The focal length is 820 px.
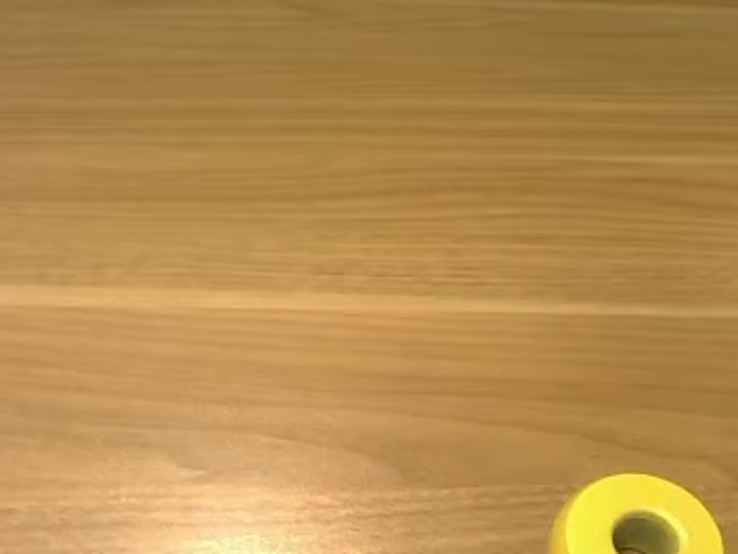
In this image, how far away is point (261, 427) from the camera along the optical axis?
0.270 m

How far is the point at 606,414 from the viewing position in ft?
0.870

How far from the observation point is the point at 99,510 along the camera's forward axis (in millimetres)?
249

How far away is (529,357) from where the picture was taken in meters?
0.287

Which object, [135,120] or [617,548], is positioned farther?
[135,120]

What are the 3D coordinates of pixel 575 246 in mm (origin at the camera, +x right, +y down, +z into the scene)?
(86, -13, 334)

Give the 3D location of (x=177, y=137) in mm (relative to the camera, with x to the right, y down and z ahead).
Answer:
(-89, -65, 408)

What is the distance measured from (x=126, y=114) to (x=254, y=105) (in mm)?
61

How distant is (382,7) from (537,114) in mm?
155

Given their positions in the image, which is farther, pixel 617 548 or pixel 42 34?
pixel 42 34

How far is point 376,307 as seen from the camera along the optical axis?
1.023ft

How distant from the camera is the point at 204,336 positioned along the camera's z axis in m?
0.304

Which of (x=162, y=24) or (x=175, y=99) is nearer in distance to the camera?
(x=175, y=99)

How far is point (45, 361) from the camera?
0.976 feet

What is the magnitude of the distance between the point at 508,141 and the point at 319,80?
112 millimetres

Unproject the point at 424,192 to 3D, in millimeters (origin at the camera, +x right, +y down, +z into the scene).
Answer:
(25, -37, 368)

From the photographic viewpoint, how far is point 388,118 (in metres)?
0.418

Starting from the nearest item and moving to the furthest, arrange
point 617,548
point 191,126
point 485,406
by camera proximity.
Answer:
point 617,548
point 485,406
point 191,126

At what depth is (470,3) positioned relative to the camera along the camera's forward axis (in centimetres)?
52.4

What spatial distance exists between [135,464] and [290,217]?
5.20 inches

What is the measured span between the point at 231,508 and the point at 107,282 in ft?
0.396

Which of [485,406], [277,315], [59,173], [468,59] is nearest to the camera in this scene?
[485,406]
